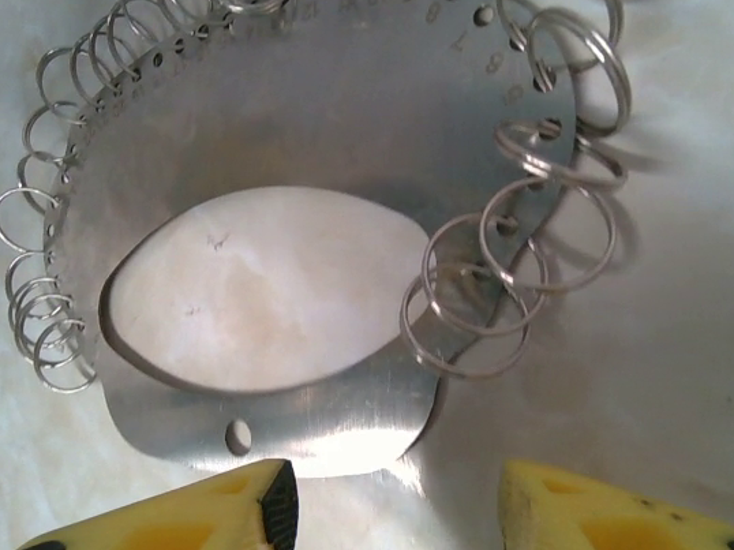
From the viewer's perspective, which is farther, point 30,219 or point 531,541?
point 30,219

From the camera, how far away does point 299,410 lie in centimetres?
12.5

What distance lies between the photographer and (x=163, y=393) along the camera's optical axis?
0.153m

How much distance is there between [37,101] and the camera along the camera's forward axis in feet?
0.670

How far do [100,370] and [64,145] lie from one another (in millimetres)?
81

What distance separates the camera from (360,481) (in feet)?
0.378

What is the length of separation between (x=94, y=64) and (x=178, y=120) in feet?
0.172

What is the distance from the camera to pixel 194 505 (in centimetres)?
7.4

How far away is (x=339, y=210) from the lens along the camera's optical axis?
12.3 centimetres

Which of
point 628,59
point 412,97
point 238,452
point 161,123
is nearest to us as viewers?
point 628,59

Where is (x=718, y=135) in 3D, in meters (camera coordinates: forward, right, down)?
(0.082, 0.056, -0.022)

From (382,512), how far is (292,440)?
0.091 ft

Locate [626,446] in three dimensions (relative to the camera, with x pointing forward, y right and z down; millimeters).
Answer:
(86, 43, 29)

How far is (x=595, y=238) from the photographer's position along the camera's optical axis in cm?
9.1

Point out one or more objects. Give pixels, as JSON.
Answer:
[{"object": "keyring", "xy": [296, 128]}]

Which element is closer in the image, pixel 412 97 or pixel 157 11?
pixel 412 97

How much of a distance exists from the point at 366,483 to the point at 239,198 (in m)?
0.077

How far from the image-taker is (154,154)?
15.9 centimetres
